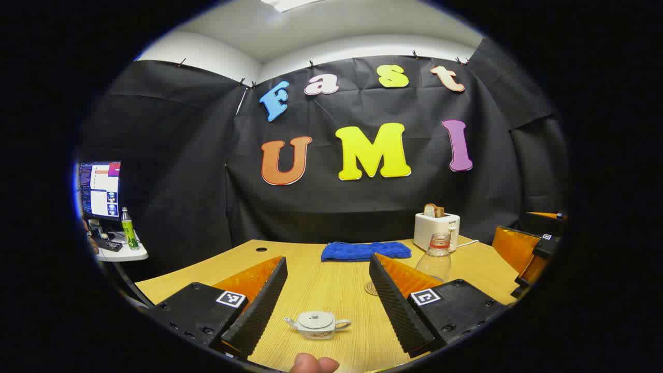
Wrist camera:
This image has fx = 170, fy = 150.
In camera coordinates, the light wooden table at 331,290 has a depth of 34.8 cm.
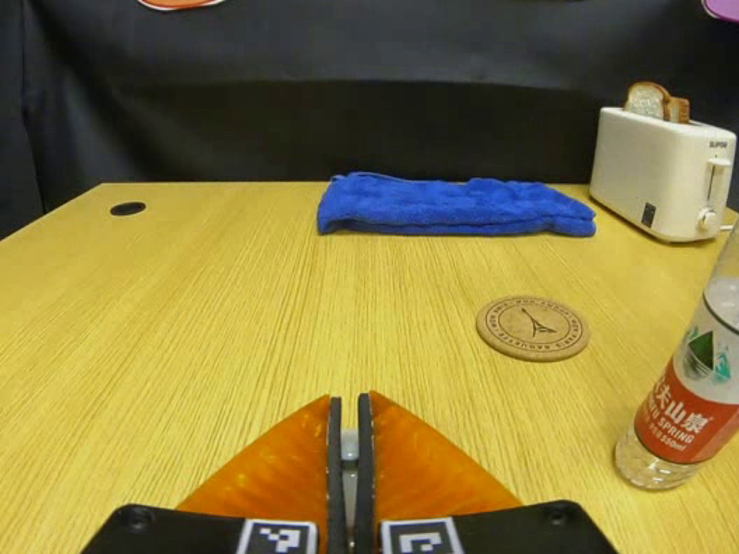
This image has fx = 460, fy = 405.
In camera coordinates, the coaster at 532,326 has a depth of 32.4 cm.
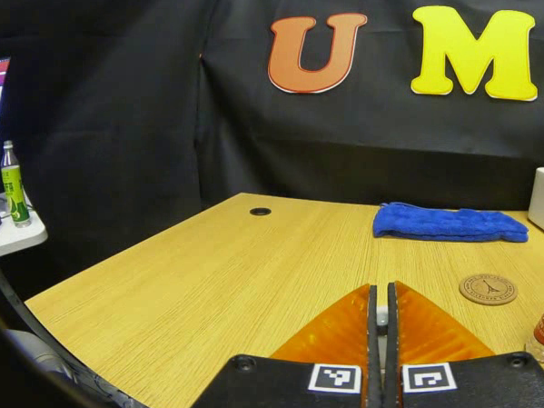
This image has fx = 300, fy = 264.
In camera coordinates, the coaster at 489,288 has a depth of 30.8 cm.
